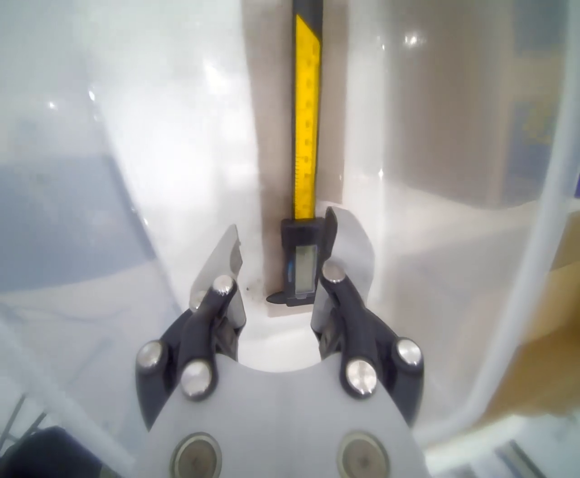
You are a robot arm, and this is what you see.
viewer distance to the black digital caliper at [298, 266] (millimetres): 159
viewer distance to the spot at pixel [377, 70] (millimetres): 125
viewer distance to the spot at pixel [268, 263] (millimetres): 170
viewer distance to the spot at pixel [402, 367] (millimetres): 63
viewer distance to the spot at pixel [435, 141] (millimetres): 111
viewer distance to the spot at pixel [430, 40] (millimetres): 95
